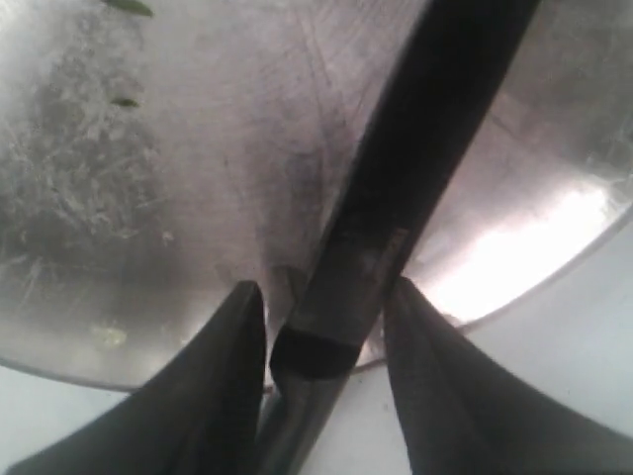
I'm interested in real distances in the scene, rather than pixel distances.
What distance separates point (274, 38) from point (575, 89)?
0.070m

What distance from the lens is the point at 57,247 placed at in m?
0.126

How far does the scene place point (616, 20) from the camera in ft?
0.353

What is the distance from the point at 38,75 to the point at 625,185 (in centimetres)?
14.1

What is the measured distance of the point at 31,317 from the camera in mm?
134

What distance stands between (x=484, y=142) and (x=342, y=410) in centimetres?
9.0

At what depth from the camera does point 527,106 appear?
0.114 metres

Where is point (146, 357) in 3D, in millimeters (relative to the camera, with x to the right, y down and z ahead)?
(-48, 41, 140)

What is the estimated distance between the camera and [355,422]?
152 mm

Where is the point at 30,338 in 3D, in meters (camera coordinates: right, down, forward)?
(-0.080, 0.035, 0.138)

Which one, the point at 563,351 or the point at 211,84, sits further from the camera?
the point at 563,351

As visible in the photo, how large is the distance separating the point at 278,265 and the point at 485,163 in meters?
0.058

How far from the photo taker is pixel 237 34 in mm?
107

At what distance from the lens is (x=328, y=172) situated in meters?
0.119

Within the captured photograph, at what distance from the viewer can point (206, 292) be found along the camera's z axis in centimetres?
13.1

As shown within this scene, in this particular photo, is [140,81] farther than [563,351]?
No

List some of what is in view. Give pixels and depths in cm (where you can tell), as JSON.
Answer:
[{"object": "knife", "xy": [415, 169]}, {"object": "plate", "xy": [148, 148], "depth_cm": 11.7}]
